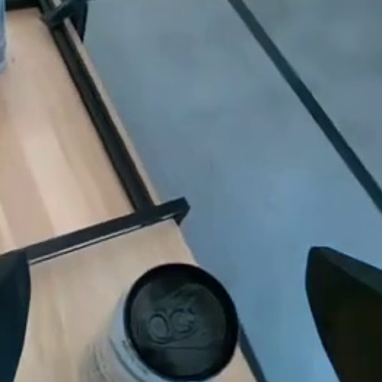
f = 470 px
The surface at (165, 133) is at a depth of 1697 mm.
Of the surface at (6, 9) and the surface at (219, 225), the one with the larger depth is the surface at (219, 225).
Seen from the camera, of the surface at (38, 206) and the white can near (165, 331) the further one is the surface at (38, 206).
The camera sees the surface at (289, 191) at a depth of 1743 mm.
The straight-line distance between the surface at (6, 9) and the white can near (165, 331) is 619 mm.
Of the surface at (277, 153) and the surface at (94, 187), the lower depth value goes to the surface at (94, 187).
